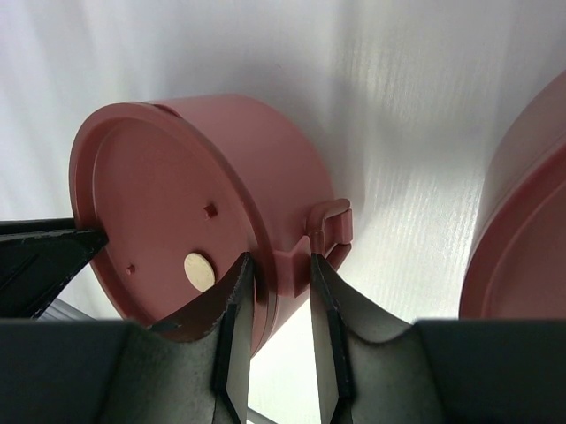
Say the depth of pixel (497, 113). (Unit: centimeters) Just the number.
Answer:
15.0
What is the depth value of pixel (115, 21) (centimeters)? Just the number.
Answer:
23.6
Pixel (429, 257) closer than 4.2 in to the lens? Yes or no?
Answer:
no
